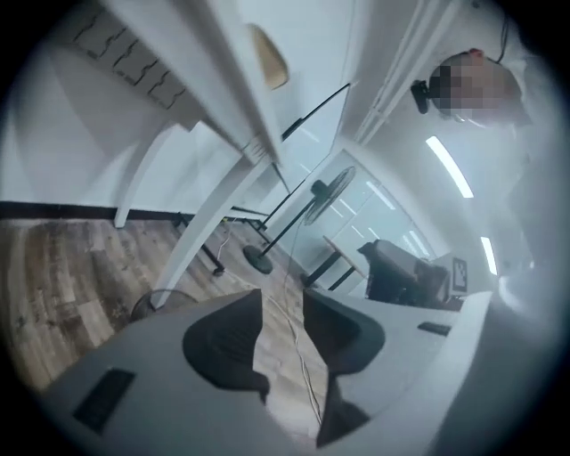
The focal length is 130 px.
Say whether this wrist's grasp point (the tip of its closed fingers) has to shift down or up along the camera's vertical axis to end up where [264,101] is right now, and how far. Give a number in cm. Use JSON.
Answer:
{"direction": "up", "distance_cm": 23.6}

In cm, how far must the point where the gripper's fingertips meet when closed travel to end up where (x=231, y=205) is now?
31.6

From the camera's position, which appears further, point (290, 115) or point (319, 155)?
point (319, 155)

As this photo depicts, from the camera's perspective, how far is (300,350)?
0.785 meters

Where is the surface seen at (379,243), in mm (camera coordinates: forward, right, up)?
(170, 140, -26)

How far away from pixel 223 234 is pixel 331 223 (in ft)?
6.596

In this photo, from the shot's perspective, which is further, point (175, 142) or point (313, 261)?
point (313, 261)

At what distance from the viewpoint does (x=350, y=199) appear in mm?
2520

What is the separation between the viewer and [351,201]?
8.261 ft

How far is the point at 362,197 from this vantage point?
8.148 feet

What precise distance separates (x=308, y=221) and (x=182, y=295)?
1249mm

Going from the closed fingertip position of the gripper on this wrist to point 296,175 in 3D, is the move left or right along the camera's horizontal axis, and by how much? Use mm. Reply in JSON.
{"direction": "right", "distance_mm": 145}

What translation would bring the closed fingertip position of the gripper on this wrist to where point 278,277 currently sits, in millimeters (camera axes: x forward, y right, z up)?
(1449, -70, -571)

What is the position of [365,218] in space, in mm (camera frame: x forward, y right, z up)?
(2480, 1666, 144)

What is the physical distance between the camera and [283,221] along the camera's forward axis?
2.715 m

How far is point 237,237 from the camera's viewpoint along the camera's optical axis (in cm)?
158.3

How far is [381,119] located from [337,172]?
127.2cm

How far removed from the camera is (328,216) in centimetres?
258.5

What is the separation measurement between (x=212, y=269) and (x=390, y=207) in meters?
3.229

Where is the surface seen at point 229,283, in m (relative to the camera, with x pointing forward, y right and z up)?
(0.892, -0.391, -0.421)

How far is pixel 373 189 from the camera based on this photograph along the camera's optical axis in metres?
2.441

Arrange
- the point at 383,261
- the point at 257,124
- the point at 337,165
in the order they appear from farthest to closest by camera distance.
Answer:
the point at 337,165, the point at 257,124, the point at 383,261

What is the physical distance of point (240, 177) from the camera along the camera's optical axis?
0.319m

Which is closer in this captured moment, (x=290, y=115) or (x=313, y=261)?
(x=290, y=115)

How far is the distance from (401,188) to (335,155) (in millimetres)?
1636

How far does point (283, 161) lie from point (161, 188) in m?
0.798

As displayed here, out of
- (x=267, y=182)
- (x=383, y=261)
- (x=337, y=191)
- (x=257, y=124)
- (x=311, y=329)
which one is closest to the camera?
(x=311, y=329)
